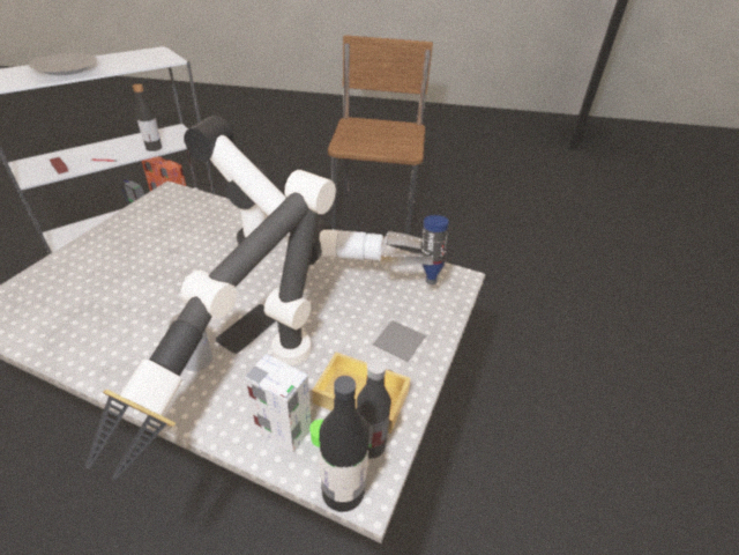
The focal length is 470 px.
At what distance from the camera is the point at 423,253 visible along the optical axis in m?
1.110

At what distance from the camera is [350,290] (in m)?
1.221

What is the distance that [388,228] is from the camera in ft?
8.263

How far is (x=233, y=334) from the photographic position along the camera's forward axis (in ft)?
3.539

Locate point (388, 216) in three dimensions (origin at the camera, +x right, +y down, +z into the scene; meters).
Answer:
(0.105, -0.333, 2.603)

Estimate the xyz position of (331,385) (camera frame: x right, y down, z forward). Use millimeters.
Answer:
(-79, 226, 990)

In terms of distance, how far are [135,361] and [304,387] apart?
0.445 meters

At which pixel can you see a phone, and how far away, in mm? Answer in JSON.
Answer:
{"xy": [245, 330], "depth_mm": 1091}

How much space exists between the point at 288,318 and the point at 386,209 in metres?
1.799

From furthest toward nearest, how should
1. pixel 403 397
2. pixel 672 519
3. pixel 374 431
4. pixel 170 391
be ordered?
1. pixel 672 519
2. pixel 403 397
3. pixel 374 431
4. pixel 170 391

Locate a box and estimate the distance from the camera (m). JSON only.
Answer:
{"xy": [280, 402], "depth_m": 0.783}

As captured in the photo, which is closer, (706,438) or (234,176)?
(234,176)

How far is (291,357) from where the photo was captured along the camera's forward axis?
3.307 ft

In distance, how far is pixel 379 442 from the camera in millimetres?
842

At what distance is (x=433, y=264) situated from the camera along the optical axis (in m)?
1.123

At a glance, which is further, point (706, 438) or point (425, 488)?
point (706, 438)

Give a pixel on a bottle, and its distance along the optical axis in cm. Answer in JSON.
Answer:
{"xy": [434, 245], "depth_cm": 109.6}

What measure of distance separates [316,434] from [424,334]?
0.364 m

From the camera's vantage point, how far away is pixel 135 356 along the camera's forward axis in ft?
3.377

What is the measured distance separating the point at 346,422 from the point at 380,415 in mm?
137
